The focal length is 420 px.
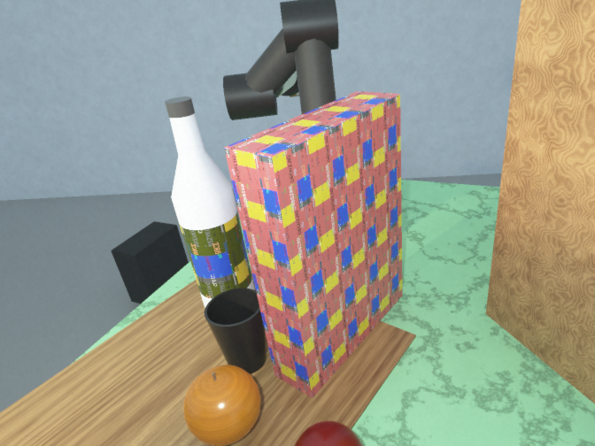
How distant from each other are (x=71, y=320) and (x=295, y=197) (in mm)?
2160

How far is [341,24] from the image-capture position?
2.667 metres

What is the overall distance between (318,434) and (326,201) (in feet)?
0.676

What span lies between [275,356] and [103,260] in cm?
243.4

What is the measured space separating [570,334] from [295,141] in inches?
13.56

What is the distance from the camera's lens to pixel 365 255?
48.8cm

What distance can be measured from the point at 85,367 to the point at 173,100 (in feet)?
1.180

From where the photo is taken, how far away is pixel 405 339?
52.8cm

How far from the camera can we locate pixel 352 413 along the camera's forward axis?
44.7cm

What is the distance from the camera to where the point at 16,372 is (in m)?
1.890

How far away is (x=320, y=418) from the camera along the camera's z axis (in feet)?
1.472

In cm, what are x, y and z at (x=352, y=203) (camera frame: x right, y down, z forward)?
(5.8, -2.0, 44.2)

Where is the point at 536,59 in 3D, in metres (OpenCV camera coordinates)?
(0.217, -0.149, 0.374)

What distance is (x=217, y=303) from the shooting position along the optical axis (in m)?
0.514

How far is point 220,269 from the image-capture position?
56.4 cm

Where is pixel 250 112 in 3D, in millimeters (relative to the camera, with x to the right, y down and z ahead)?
(-70, -165, 641)

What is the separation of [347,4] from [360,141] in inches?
99.81

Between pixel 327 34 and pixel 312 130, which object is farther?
pixel 327 34

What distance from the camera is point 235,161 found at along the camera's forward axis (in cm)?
36.9
